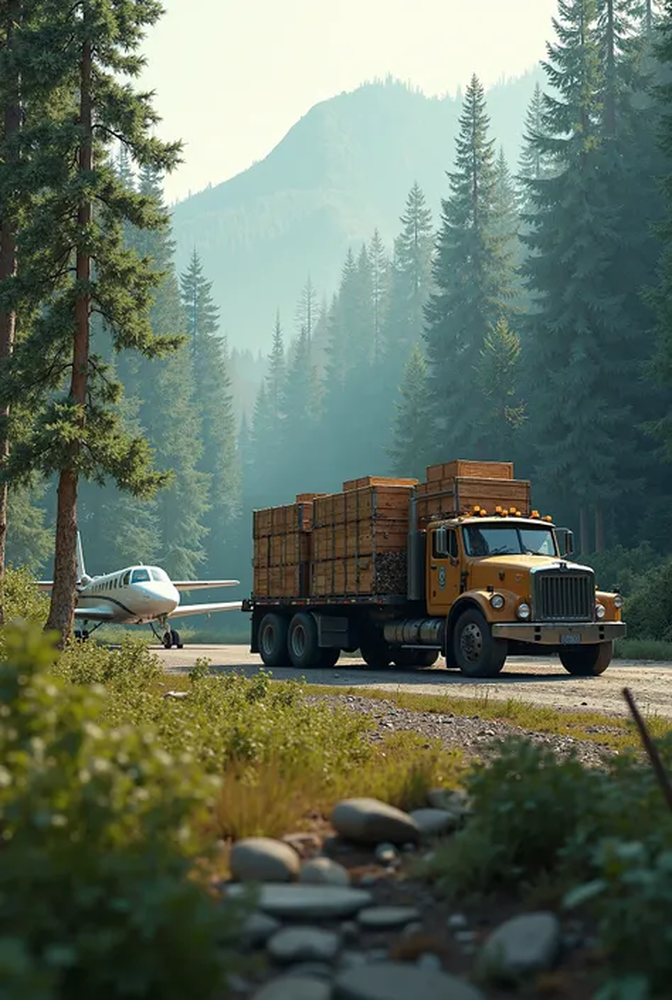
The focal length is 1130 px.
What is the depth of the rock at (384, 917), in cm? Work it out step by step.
Opposite edges: (356, 918), (419, 918)
Real size ≈ 24.6 cm
Apparent size = 419 - 356 = 63 px
Distance = focal length × real size / apparent size = 1130 × 24.6 / 63 = 441.2 cm
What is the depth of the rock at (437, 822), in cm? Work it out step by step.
Opposite edges: (412, 820), (459, 818)
Real size ≈ 24.4 cm
Apparent size = √((459 - 412)² + (820 - 818)²) = 47 px
Distance = focal length × real size / apparent size = 1130 × 24.4 / 47 = 586.6 cm
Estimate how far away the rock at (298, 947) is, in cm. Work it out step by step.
Opposite edges: (265, 947), (341, 942)
Real size ≈ 26.2 cm
Apparent size = √((341 - 265)² + (947 - 942)²) = 76 px
Distance = focal length × real size / apparent size = 1130 × 26.2 / 76 = 389.6 cm
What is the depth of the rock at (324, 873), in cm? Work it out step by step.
Opposite edges: (298, 873), (350, 877)
Real size ≈ 22.7 cm
Apparent size = √((350 - 298)² + (877 - 873)²) = 52 px
Distance = focal length × real size / apparent size = 1130 × 22.7 / 52 = 493.3 cm
